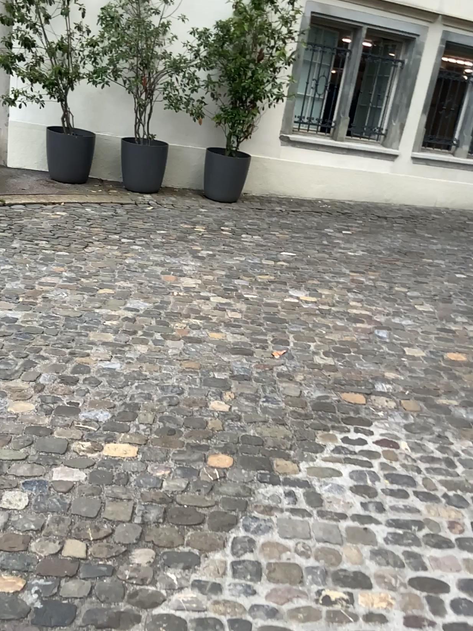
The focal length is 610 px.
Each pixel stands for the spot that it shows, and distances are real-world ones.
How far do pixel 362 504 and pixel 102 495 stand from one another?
90cm

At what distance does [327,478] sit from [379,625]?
659 mm

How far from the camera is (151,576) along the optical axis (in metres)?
1.75

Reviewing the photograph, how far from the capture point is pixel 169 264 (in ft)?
14.8

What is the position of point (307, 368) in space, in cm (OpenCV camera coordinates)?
(37, 27, 317)

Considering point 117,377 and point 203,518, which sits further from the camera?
point 117,377

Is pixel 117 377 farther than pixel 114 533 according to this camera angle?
Yes

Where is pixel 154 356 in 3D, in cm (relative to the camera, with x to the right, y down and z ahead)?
(-41, 21, 308)

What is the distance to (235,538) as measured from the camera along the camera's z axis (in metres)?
1.94

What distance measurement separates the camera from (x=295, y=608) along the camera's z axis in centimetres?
170

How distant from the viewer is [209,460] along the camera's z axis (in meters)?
2.31

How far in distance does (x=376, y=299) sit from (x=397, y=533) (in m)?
2.53

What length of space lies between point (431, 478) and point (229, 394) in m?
0.93

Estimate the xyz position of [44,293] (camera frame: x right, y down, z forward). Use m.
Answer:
(-1.16, -0.13, 3.68)

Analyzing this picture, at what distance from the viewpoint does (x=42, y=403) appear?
2538 mm

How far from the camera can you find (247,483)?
2.20 meters

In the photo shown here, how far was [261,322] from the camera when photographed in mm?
3685

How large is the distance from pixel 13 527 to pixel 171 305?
81.3 inches

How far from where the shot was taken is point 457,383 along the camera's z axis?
3.24 metres

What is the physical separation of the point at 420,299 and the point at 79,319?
2.51m
